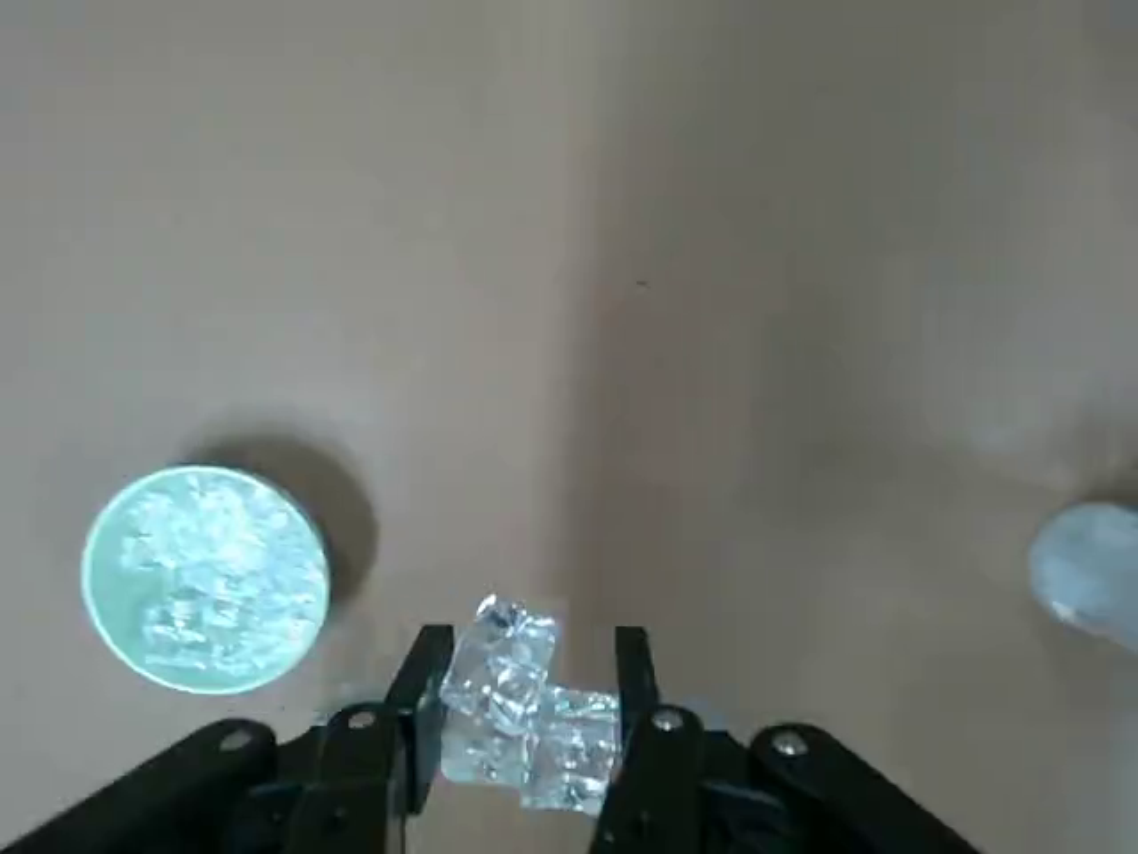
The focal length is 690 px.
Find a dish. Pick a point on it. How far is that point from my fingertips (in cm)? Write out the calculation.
Where the fingertips would meet: pixel (535, 660), depth: about 15.6 cm
Dish: pixel (205, 577), depth: about 40.7 cm
Ahead = object depth - fingertip depth = 40.7 - 15.6 = 25.1 cm
Right of the fingertips: about -20.9 cm
Down from the fingertips: about 3.3 cm
Total distance = sqrt(ahead^2 + right^2 + down^2) = sqrt(25.1^2 + (-20.9)^2 + 3.3^2) = 32.8 cm
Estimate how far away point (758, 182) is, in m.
0.42
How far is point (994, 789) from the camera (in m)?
0.50
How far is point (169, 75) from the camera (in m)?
0.40
